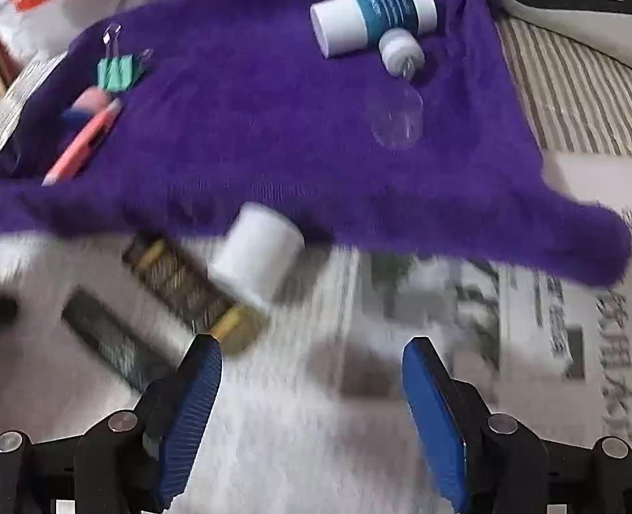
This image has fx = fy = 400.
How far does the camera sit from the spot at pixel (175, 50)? About 28 cm.
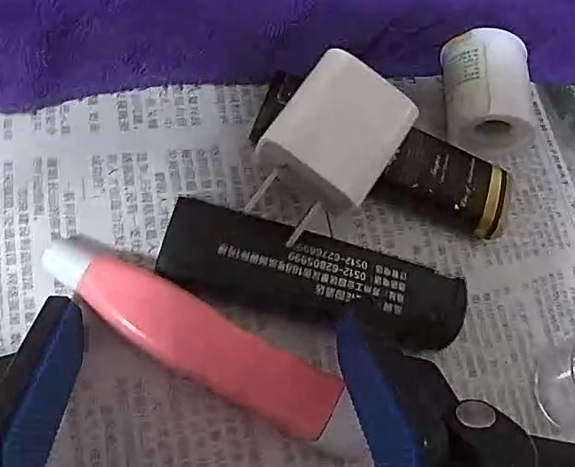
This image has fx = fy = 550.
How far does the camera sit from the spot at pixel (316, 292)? About 13 cm.
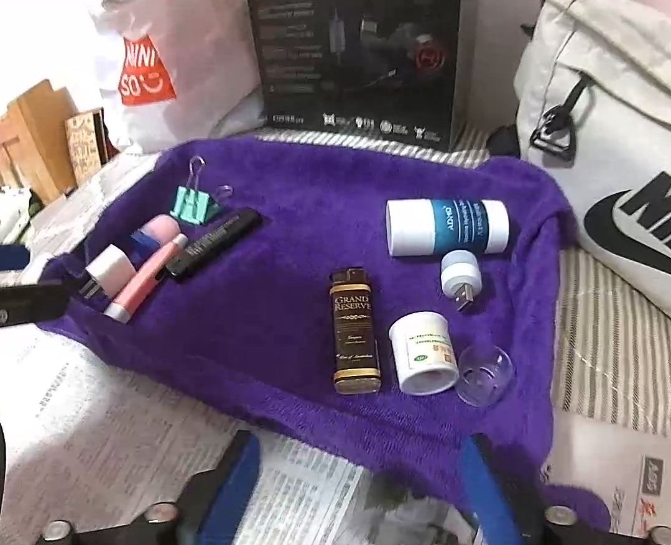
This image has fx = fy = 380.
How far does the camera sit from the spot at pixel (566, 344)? About 19 cm.
